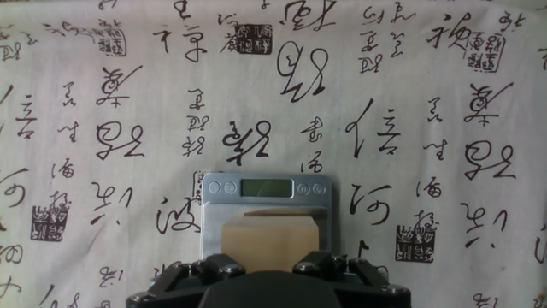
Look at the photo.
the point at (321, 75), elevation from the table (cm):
0.0
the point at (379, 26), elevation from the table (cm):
1.6
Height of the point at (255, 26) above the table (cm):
1.6
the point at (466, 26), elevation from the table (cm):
1.6
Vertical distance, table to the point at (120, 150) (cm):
0.0
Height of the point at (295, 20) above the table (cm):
2.5
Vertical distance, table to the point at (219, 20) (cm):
2.8
